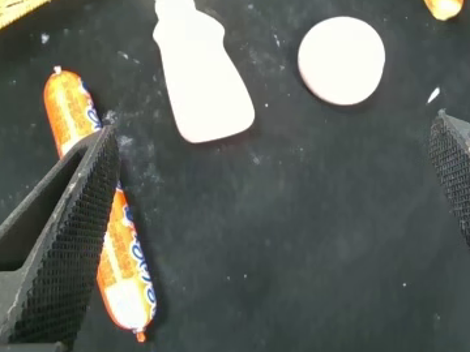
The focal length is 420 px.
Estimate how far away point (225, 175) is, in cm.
29.8
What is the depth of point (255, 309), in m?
0.272
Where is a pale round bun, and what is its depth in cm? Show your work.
Pixel: (342, 46)
Opposite edges: (341, 17), (341, 104)
Apparent span = 104 − 17 = 87 px
Physical span ≈ 6.8 cm
Distance from the camera = focal length × physical span ÷ apparent span = 420 × 6.8 ÷ 87 = 32.8 cm
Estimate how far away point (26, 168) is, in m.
0.265
